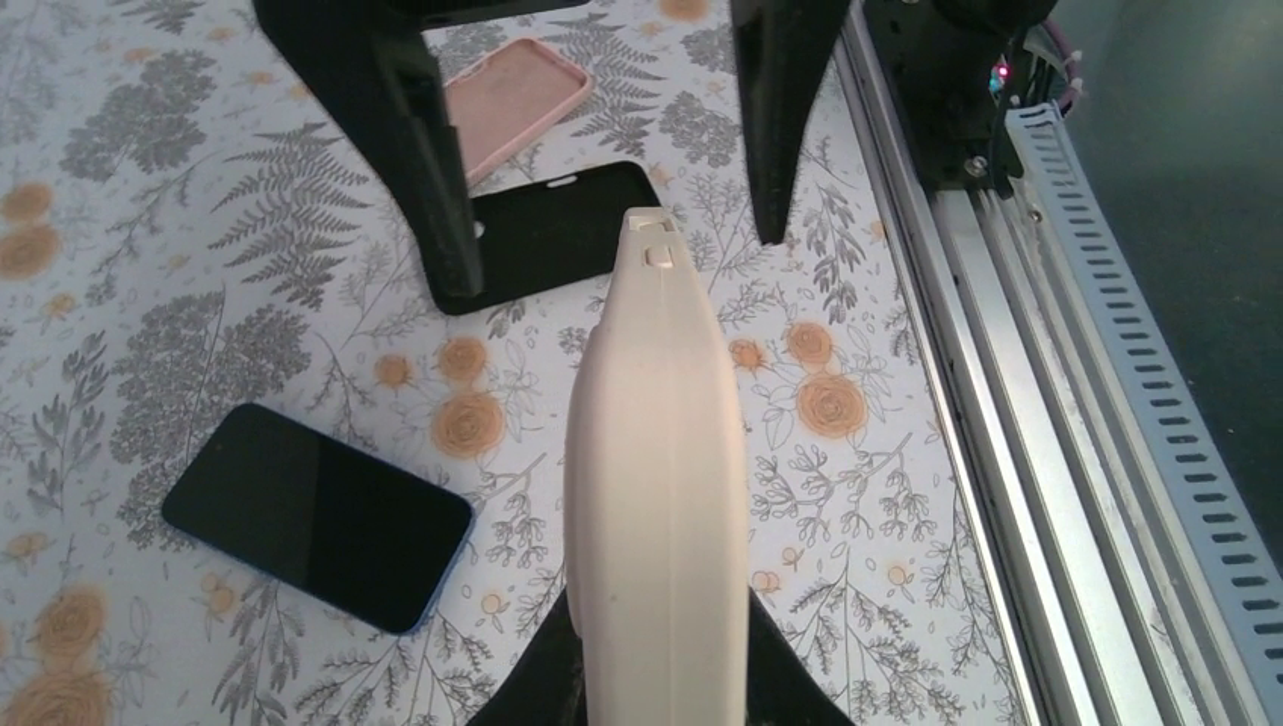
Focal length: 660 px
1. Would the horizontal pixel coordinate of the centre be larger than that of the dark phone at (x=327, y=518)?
Yes.
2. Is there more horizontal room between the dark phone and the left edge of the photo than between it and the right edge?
No.
